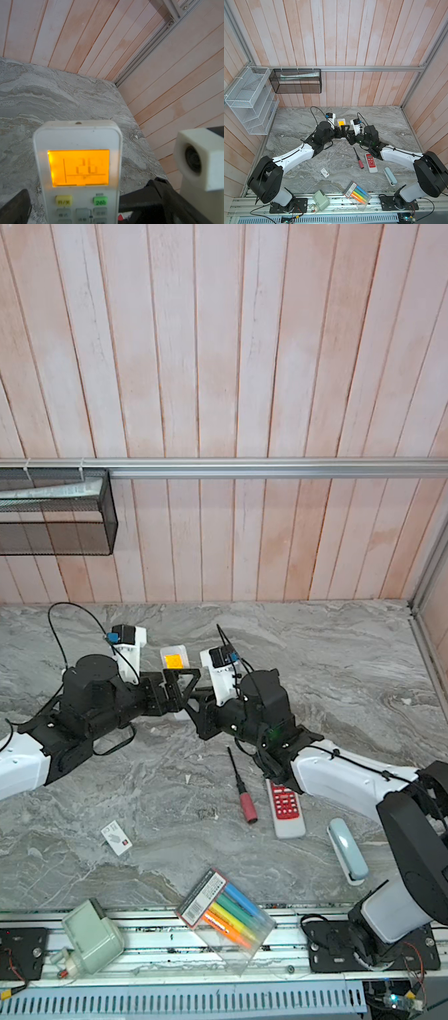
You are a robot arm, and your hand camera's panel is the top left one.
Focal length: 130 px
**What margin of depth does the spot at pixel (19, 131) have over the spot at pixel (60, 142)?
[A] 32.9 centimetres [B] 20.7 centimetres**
B

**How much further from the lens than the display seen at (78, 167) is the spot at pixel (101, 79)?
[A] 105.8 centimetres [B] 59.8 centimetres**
B

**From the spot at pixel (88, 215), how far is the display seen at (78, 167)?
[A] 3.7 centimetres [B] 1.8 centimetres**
A

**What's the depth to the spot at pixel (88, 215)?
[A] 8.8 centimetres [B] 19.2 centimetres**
A

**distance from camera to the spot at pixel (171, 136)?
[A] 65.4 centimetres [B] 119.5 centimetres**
A

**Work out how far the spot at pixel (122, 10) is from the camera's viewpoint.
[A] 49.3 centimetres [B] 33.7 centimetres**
A

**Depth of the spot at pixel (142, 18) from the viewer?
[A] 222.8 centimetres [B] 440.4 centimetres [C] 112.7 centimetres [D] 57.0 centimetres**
D

